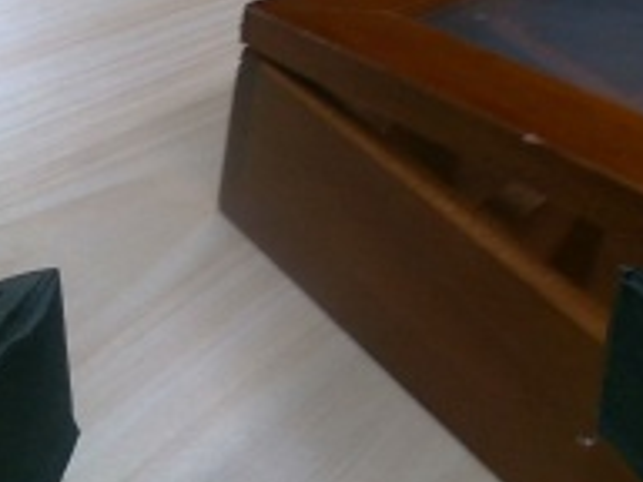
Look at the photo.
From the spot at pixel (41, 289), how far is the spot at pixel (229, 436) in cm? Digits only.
8.1
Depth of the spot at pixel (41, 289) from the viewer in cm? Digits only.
8.7
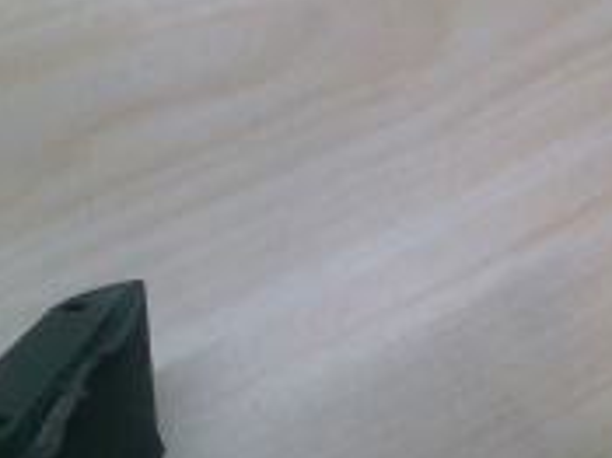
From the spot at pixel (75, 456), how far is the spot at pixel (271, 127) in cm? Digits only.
8.4
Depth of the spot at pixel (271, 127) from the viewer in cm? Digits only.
14.3
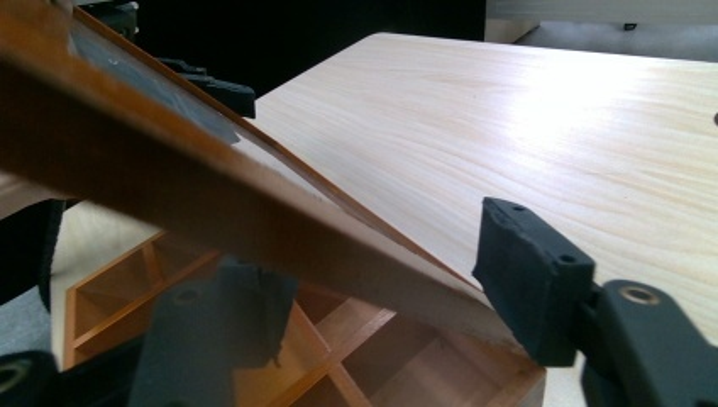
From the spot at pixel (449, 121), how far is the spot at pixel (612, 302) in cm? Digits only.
35.2
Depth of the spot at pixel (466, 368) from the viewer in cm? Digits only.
20.5
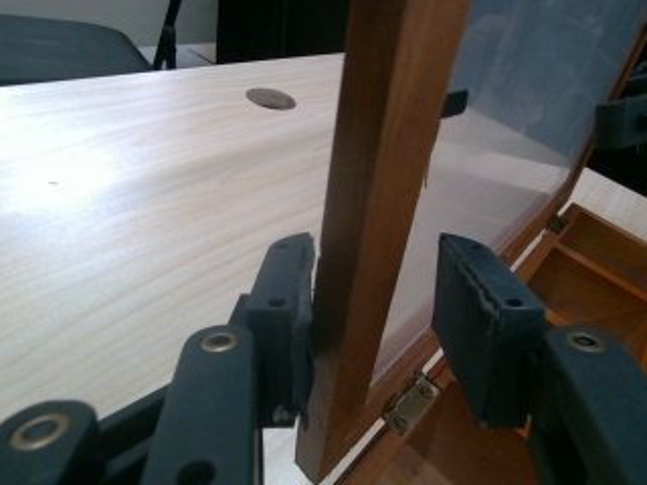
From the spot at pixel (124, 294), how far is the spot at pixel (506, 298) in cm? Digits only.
19.2
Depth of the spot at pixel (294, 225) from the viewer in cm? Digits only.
28.7
